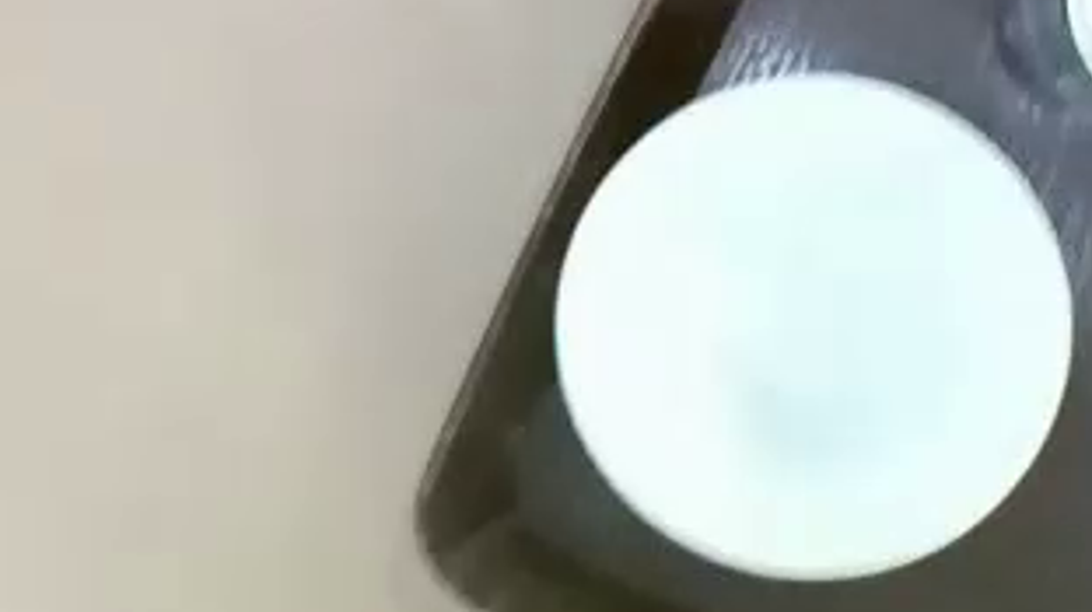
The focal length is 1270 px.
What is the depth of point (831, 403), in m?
0.282
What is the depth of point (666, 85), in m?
0.308
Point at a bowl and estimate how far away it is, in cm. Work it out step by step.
Pixel: (810, 323)
Endpoints: (554, 326), (1072, 326)
Size in the image = 1072 − 554 = 518 px
Real size ≈ 11.5 cm
Depth = focal length × real size ÷ size in the image = 1270 × 11.5 ÷ 518 = 28.2 cm
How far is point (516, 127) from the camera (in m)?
0.324
